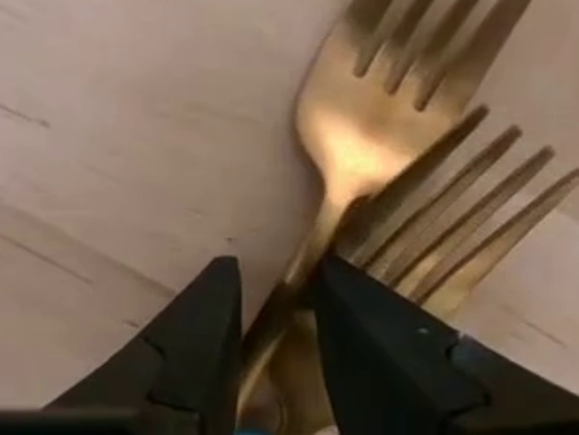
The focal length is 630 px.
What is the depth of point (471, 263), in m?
0.109
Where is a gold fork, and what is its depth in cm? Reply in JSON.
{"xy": [396, 72], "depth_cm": 10.6}
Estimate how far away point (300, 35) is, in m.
0.106
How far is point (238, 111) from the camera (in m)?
0.107
